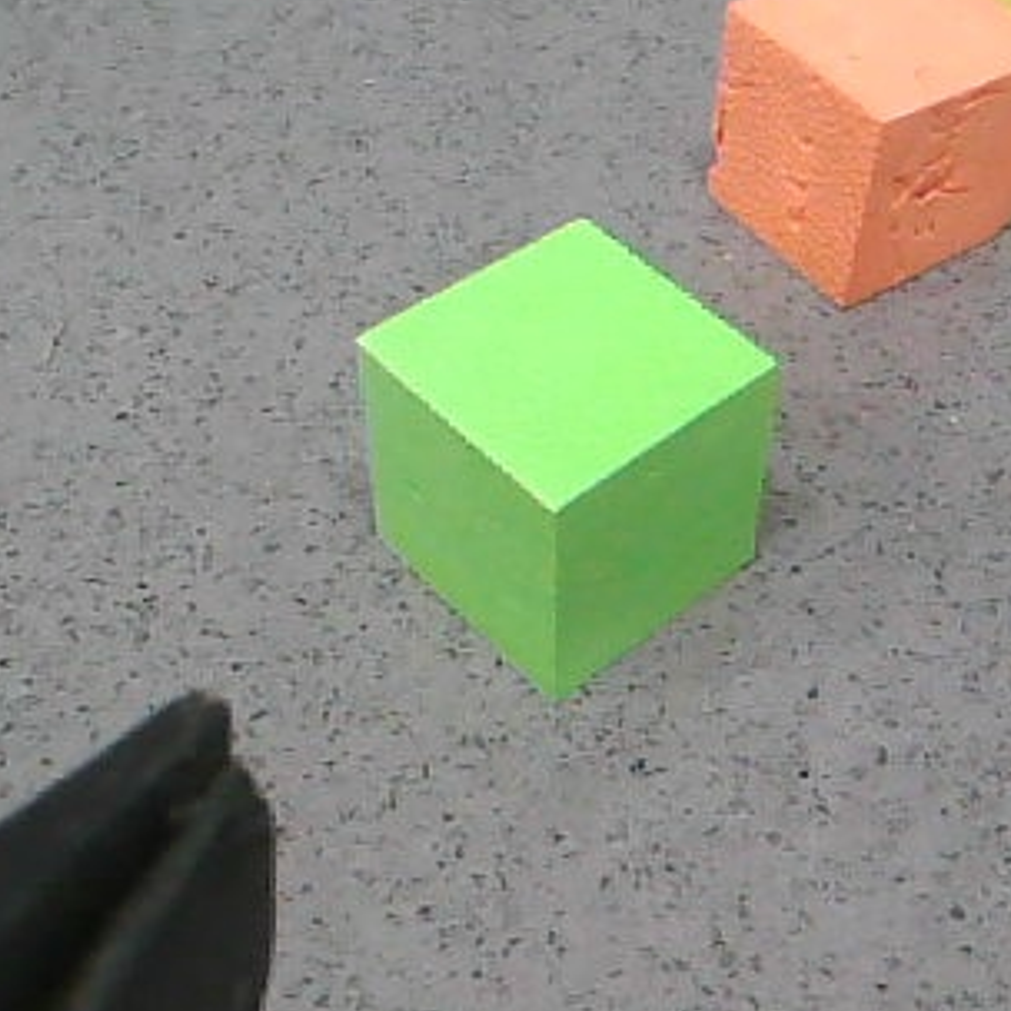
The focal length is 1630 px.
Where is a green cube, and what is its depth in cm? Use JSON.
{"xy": [567, 450], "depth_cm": 30.4}
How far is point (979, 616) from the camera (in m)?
0.361
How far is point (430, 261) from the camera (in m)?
0.429
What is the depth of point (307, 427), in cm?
38.6
